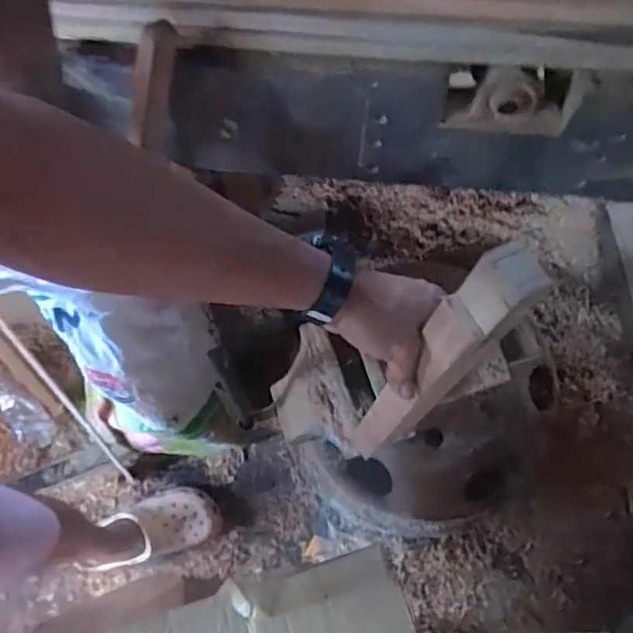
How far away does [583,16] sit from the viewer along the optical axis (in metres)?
0.553

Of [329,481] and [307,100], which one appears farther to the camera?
[329,481]

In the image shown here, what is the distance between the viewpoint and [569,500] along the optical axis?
1.162 metres

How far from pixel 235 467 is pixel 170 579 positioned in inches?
9.84

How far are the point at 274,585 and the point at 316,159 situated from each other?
554 millimetres

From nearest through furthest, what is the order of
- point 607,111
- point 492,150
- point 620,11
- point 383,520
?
point 620,11, point 607,111, point 492,150, point 383,520

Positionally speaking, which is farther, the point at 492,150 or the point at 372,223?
the point at 372,223

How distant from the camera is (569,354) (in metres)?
1.221

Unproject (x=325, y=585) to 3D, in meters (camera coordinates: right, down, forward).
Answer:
(0.011, 0.342, 0.712)

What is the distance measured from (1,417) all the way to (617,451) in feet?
4.382

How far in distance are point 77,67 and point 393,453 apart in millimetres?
766

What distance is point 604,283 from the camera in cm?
133.1

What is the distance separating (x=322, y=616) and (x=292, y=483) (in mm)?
498

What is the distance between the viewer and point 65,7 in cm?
57.3

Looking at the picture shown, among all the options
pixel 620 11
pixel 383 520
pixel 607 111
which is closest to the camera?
pixel 620 11

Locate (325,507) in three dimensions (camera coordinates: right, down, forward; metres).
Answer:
(0.018, 0.393, 1.150)

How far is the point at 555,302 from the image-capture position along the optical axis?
128.2cm

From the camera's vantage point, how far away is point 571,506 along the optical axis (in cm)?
115.8

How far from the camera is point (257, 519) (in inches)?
46.36

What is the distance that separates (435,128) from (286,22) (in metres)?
0.208

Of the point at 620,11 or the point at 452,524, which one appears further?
the point at 452,524

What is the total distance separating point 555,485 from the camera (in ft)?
3.850

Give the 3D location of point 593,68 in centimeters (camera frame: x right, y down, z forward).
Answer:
(29.1, -26.0, 58.7)
